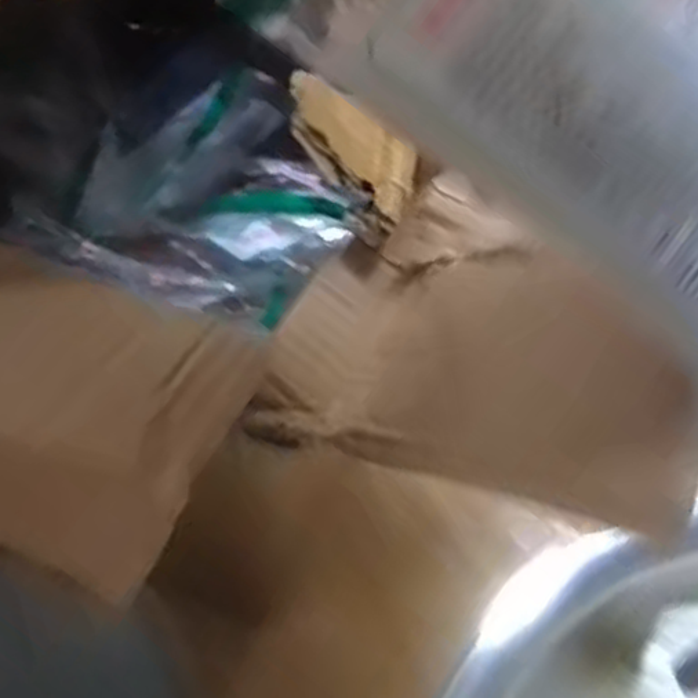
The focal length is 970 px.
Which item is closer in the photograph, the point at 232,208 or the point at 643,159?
the point at 643,159

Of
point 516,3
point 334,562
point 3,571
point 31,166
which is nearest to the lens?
point 516,3

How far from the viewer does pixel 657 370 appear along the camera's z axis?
32.7 centimetres

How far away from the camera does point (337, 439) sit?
0.436 m

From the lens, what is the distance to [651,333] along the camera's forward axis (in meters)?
0.323

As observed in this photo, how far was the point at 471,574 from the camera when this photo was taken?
764 millimetres

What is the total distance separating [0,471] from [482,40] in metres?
0.196

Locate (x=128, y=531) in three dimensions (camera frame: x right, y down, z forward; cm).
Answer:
(-6.7, 5.4, 30.2)

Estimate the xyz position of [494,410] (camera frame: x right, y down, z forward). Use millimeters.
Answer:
(53, 21, 365)

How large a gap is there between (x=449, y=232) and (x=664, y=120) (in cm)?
15.6

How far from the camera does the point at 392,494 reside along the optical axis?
2.603 feet

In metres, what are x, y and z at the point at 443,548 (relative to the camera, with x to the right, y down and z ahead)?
(0.070, 0.147, 0.776)

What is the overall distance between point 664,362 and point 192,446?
0.519 ft

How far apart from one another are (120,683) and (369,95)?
1.740m

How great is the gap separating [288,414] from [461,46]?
0.664ft

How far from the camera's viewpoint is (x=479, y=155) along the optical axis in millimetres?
302

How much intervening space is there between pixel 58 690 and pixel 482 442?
1660mm

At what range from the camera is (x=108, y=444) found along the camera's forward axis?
32.0 cm

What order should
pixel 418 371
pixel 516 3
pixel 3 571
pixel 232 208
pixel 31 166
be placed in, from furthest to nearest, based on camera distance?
pixel 3 571 > pixel 232 208 > pixel 31 166 > pixel 418 371 > pixel 516 3

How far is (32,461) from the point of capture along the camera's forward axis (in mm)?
305

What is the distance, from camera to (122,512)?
0.305 metres

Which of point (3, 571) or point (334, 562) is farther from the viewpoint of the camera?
point (3, 571)

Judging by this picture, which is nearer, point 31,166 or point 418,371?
point 418,371
